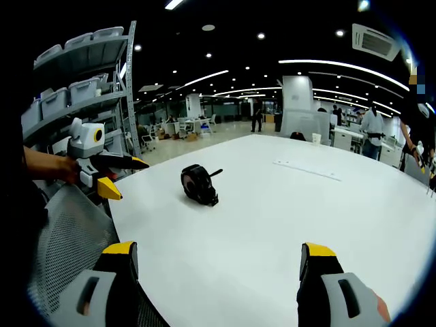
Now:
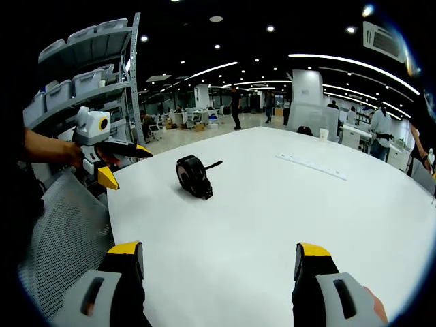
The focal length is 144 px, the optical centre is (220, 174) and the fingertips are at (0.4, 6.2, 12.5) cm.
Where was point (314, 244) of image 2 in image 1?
[319, 244]
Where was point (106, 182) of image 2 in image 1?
[107, 193]
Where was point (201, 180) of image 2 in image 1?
[207, 188]
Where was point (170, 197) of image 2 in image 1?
[175, 205]
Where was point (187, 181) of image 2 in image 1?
[193, 189]
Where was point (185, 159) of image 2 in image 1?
[191, 168]
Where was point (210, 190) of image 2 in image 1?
[216, 197]
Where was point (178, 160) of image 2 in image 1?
[183, 169]
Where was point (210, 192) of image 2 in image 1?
[216, 199]
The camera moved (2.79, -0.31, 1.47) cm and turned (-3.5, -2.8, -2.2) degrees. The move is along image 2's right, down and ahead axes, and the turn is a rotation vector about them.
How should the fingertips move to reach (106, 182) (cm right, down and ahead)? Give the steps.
In image 1: (107, 193)
Lens distortion: too large to triangulate
Depth by eye ≈ 17.9 cm
Right of the camera ≈ -18.3 cm
Down from the camera ≈ 1.4 cm
Offset = (right, down, depth) - fingertips = (-18.3, 1.4, 17.9) - (0.4, 6.2, 12.5) = (-18.7, -4.8, 5.4) cm
Between the fingers? no
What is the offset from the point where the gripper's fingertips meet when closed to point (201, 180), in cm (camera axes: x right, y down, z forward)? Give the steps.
In image 1: (207, 188)
Lens distortion: small
With the camera's turn undone = (207, 188) rotated by (3.5, 2.8, 2.2) degrees = (214, 179)
Shift in x = 214 - 201 = 13 px
Pixels from centre = 214 - 220 = -6 px
Depth = (focal length * move right - pixels from centre * move ahead) / shift = (144 * 2.79 - (-6) * 1.47) / 13 = (401.76 - (-8.82)) / 13 = 410.58 / 13 = 31.6 cm
Right of the camera = (x - centre x) * depth / focal length = (201 - 220) * 31.6 / 144 = -4.2 cm
Down from the camera = (y - centre y) * depth / focal length = (180 - 174) * 31.6 / 144 = 1.3 cm
Offset = (right, down, depth) - fingertips = (-4.2, 1.3, 31.6) - (0.4, 6.2, 12.5) = (-4.6, -4.9, 19.1) cm
Between the fingers? no
